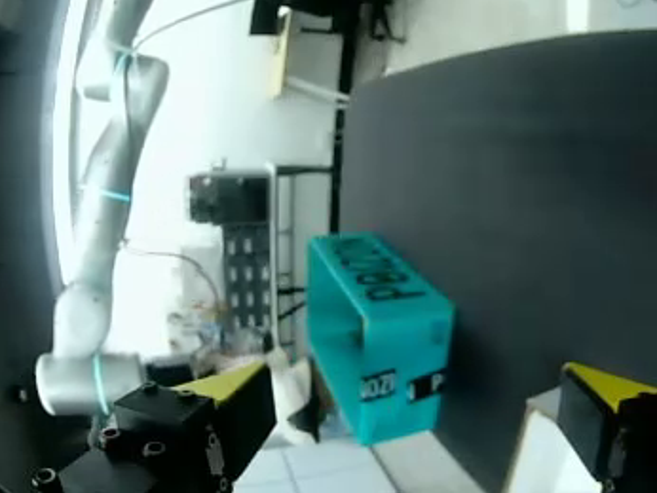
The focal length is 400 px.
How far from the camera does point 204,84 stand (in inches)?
116.30

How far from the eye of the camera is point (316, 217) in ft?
11.697

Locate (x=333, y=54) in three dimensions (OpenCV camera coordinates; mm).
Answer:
(-19, -1653, 3199)

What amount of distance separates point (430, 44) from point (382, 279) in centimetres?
184.0

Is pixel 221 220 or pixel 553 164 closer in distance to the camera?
pixel 553 164

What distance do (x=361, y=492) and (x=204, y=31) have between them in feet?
12.870

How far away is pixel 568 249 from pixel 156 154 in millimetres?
3201

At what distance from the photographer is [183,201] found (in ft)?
10.425

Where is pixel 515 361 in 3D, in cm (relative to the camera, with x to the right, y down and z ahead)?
(24.8, 16.2, 49.0)

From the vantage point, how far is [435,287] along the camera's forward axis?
690 millimetres

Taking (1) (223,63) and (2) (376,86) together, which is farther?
(1) (223,63)

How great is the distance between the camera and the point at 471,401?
0.593 metres

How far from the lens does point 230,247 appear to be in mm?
3055

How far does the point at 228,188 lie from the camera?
2905 millimetres

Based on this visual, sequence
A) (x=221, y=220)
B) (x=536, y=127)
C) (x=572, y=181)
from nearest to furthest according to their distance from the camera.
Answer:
1. (x=572, y=181)
2. (x=536, y=127)
3. (x=221, y=220)

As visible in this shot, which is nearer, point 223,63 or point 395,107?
point 395,107

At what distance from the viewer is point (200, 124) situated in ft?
9.973

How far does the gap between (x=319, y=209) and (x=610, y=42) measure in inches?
128.80

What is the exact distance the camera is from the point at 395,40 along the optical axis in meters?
2.376

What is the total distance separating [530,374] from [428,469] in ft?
7.817

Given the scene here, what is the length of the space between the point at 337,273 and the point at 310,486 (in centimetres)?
293.3

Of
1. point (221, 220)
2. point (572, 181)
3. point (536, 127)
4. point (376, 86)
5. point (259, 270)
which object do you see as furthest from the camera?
point (259, 270)

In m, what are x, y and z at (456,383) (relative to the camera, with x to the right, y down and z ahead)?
(0.210, 0.240, 0.636)
